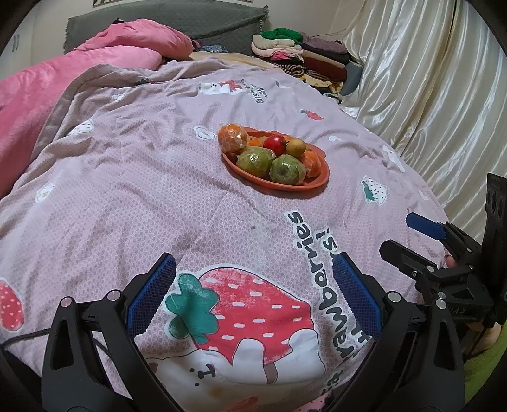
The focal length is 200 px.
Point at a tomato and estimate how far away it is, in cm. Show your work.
Position in the image: (275, 142)
Edges: (267, 137), (285, 150)
Span in pixels = sqrt((285 - 267)^2 + (150 - 137)^2) = 22 px
True span: about 3.0 cm
Distance from the camera = focal length * true span / span in pixels = 200 * 3.0 / 22 = 27.3 cm
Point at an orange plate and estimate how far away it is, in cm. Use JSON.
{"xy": [284, 188], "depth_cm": 22.7}
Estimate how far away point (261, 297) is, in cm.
15.0
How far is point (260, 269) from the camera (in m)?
0.167
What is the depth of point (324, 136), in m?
0.371
